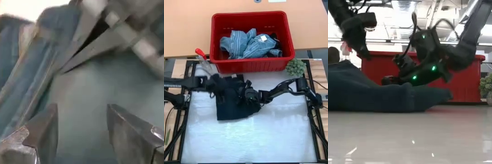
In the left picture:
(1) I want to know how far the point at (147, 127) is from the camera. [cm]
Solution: approx. 7.6 centimeters
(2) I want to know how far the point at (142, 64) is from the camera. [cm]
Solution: approx. 20.8 centimeters
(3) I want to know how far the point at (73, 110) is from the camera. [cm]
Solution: approx. 20.2 centimeters
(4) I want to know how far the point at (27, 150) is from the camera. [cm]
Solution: approx. 5.4 centimeters
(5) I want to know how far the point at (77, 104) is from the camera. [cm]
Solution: approx. 20.3 centimeters
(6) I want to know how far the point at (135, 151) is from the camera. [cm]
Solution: approx. 7.3 centimeters
